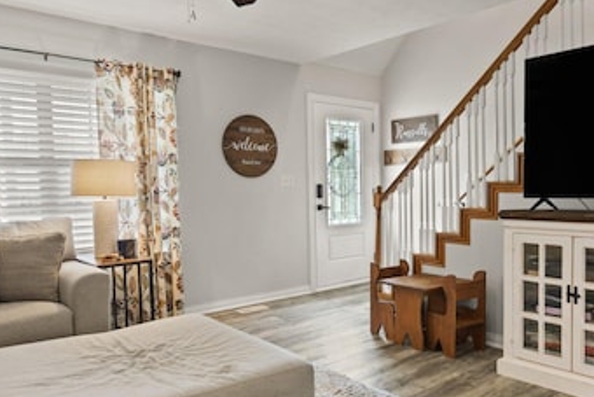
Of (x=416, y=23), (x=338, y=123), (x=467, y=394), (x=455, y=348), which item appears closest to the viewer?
(x=467, y=394)

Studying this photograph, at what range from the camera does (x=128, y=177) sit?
380 centimetres

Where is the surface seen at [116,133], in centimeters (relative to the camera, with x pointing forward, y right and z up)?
(426, -139, 52)

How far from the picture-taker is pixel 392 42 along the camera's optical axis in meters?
5.72

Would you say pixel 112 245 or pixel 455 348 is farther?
pixel 112 245

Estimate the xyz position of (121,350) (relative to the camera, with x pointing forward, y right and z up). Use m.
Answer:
(2.42, -0.75, -0.66)

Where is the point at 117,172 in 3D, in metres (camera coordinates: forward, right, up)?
(3.77, -1.22, 0.19)

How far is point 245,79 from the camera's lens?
496 cm

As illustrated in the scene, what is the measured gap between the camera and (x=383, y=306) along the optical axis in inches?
147

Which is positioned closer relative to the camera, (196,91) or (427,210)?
(427,210)

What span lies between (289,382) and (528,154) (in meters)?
1.89

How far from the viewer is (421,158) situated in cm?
382

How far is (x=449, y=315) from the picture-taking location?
3310 millimetres

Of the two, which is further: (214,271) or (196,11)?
(214,271)

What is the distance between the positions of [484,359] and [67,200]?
3.32 meters

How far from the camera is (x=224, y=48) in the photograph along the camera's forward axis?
479 centimetres

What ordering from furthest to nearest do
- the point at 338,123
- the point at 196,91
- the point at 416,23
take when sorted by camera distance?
the point at 338,123, the point at 196,91, the point at 416,23

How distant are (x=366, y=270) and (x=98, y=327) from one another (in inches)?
131

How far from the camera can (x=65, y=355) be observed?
2364 mm

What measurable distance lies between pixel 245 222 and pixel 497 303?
2503 mm

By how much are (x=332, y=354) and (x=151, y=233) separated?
1856 mm

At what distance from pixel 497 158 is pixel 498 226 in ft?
1.56

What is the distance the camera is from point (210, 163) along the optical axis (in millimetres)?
4794
